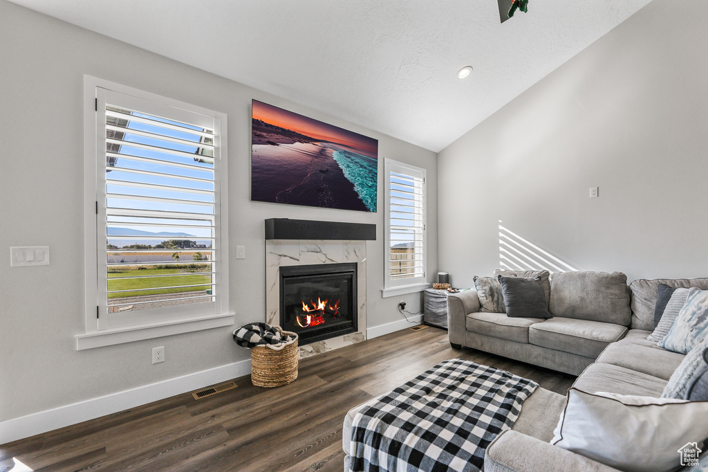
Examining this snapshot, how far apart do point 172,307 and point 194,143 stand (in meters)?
1.30

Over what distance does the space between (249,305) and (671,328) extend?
3223 mm

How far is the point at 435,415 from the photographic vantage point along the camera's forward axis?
1380mm

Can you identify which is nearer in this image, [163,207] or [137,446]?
[137,446]

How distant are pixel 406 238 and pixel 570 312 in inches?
79.1

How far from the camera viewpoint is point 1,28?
1.93m

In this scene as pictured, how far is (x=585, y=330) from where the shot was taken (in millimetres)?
2740

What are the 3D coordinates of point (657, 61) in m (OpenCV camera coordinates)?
(2.82, -1.62, 3.04)

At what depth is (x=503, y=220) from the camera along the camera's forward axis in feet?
13.8

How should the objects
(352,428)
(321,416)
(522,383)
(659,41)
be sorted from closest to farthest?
(352,428) → (522,383) → (321,416) → (659,41)

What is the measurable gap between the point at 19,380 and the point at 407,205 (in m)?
3.94

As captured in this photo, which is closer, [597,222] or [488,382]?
[488,382]

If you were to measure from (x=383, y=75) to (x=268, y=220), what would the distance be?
1.78 m

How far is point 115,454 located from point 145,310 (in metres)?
0.90

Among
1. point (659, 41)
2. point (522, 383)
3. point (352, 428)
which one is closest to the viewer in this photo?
point (352, 428)

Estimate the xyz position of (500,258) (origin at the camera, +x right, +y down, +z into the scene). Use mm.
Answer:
(1888, 290, 4223)

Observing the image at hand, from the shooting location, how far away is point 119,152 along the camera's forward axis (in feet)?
7.57

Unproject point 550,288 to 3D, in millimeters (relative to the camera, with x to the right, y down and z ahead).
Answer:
(2058, 553, 3422)

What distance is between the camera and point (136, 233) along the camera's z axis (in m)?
2.35

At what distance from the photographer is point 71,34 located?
2.15 m

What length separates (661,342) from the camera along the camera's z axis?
7.54 feet

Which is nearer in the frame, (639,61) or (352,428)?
(352,428)

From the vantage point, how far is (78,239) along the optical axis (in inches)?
85.4
